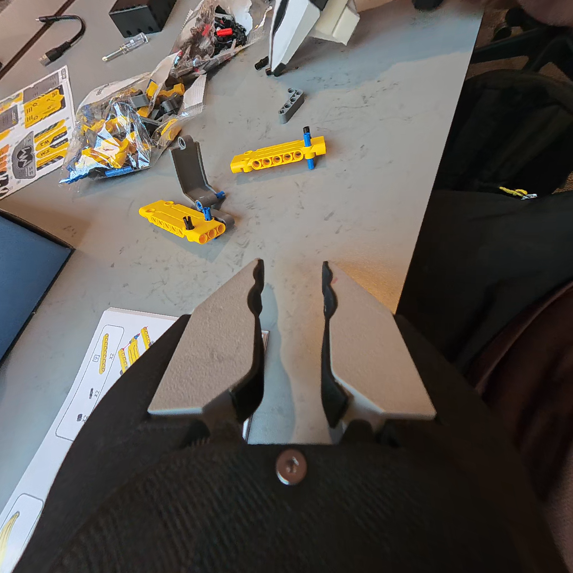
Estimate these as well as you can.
(1) What is the distance between the sticker sheet @ (x=23, y=129) and the dark box @ (x=17, y=279), measured point to point, in cm? Answer in a sentence.
Solution: A string stretched from the sticker sheet @ (x=23, y=129) to the dark box @ (x=17, y=279) would measure 24.2 centimeters.
(2) Give me the range from the camera to the sticker sheet @ (x=23, y=129). In cm, please. Answer in a sentence.
Solution: The picture puts the sticker sheet @ (x=23, y=129) at a depth of 31.3 centimeters.
(3) For the log: distance between the surface at (x=345, y=185) and the instruction booklet @ (x=96, y=362), in cm? Answer in a sentence.
Solution: The surface at (x=345, y=185) and the instruction booklet @ (x=96, y=362) sit about 21.4 centimeters from each other.
(4) How far back from the lens is the dark box @ (x=17, y=279), in cm? Answer in a sentence.
Solution: From the viewpoint of this photo, the dark box @ (x=17, y=279) is 19.4 centimeters away.
(5) Along the viewing direction, how far away is the instruction booklet @ (x=96, y=362), in cm? Answer in a sentence.
Solution: From the viewpoint of this photo, the instruction booklet @ (x=96, y=362) is 18.0 centimeters away.
(6) Which object, the surface at (x=113, y=213) or the surface at (x=479, y=97), has more distance to the camera? Answer in a sentence.
Solution: Between the surface at (x=113, y=213) and the surface at (x=479, y=97), the greater distance from the camera belongs to the surface at (x=479, y=97).
